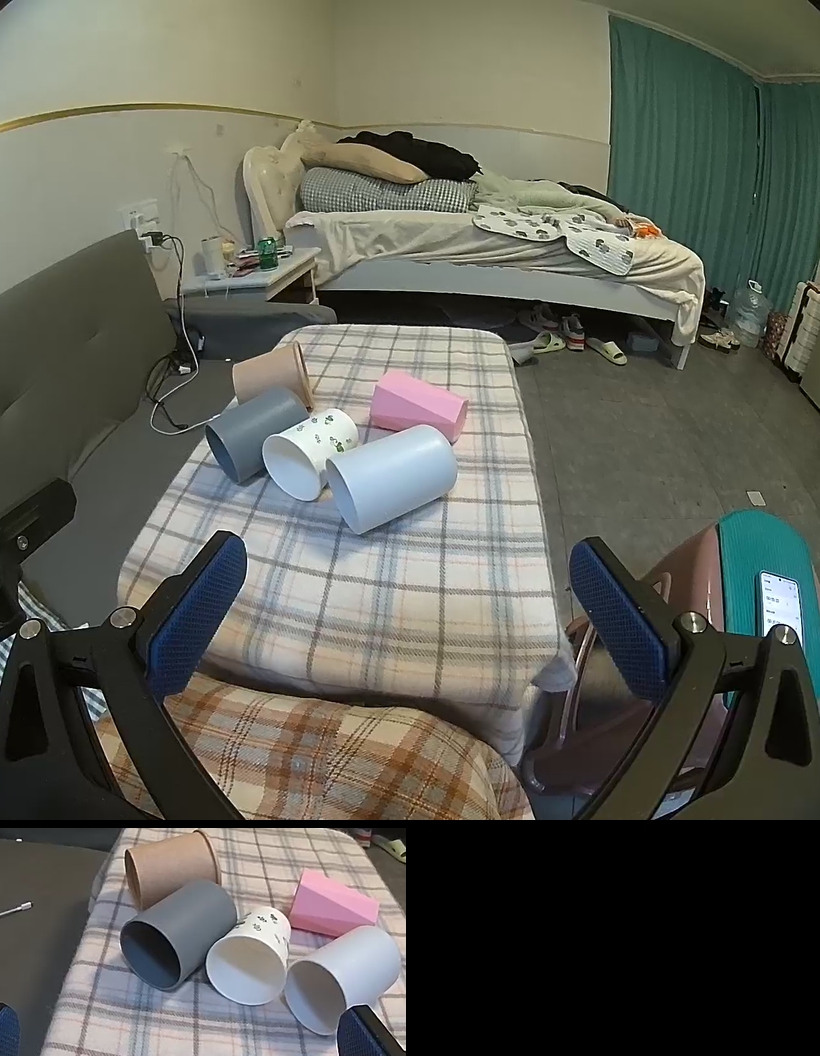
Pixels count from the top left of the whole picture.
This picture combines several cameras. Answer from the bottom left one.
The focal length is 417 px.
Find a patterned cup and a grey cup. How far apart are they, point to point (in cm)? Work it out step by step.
Patterned cup: pixel (250, 956), depth: about 34.8 cm
Grey cup: pixel (177, 934), depth: about 34.7 cm
Difference across the image: about 6.5 cm
Depth difference = 34.8 - 34.7 = 0.1 cm
Straight-line distance = sqrt(difference across the image^2 + depth difference^2) = sqrt(6.5^2 + 0.1^2) = 6.5 cm
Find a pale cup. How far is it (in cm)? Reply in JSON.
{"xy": [342, 978], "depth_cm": 30.4}
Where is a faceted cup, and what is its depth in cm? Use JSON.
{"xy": [331, 903], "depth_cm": 42.7}
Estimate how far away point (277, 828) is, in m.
0.700
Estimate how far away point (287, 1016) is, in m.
0.356
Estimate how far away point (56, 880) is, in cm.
87.9
